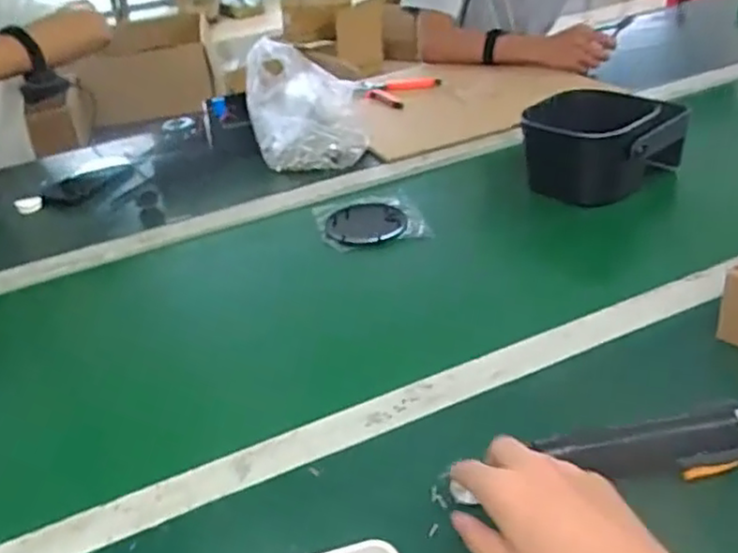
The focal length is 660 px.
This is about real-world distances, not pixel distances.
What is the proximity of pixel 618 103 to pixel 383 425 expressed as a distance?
551 mm

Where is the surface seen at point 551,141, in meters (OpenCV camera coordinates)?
(0.227, -0.169, 0.847)

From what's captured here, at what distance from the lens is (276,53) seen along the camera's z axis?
38.99 inches

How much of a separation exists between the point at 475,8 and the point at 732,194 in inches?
25.51

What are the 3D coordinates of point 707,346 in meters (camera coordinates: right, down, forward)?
(0.288, 0.060, 0.589)

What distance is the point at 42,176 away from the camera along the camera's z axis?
109.0 cm

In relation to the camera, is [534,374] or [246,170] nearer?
[534,374]

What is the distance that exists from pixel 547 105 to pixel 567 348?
0.377 metres

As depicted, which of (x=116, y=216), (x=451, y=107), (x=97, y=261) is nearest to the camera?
(x=97, y=261)

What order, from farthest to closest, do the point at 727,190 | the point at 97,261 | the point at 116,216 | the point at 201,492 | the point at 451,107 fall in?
the point at 727,190
the point at 451,107
the point at 116,216
the point at 97,261
the point at 201,492

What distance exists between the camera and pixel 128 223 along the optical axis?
934mm

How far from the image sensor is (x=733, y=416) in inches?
19.15

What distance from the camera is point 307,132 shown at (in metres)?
1.012

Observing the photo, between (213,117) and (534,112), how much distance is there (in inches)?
19.40

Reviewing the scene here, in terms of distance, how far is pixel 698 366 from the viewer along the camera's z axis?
1.869ft

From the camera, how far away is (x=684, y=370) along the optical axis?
0.566 metres

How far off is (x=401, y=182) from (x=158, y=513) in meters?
0.561

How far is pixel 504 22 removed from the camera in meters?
1.471

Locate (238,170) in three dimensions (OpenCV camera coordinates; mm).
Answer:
(-198, -162, 998)

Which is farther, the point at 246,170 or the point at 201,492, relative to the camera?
the point at 246,170

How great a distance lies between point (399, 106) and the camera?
115.9 cm

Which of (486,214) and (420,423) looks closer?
(420,423)

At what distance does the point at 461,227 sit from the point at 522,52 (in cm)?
54.2
